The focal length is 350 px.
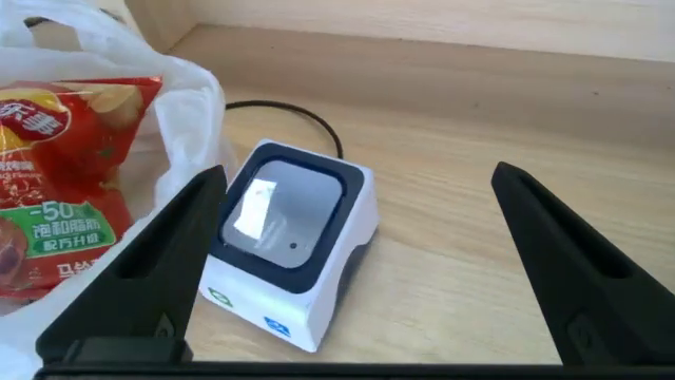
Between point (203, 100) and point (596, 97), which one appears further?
point (596, 97)

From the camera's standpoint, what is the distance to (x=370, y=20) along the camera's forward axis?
39.3 cm

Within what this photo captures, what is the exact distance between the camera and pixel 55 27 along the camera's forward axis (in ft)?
1.032

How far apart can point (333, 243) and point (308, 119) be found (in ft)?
0.670

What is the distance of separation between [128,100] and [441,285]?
0.293 meters

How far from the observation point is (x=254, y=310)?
201 mm

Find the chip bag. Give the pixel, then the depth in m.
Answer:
(53,168), 0.235 m

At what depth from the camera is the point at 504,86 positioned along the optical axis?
370mm

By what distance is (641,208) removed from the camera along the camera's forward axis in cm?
26.8

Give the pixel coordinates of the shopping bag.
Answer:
[186,100]

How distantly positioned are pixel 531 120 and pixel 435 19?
0.147 m

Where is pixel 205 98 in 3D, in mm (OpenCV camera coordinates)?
(-94, -65, 244)

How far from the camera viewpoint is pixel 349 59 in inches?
16.63

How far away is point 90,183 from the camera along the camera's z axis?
0.275m

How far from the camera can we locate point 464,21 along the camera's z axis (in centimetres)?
35.6

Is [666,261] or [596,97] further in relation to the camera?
[596,97]

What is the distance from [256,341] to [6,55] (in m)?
0.325

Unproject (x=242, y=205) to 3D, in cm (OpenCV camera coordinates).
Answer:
(-5.9, 1.0, 21.5)
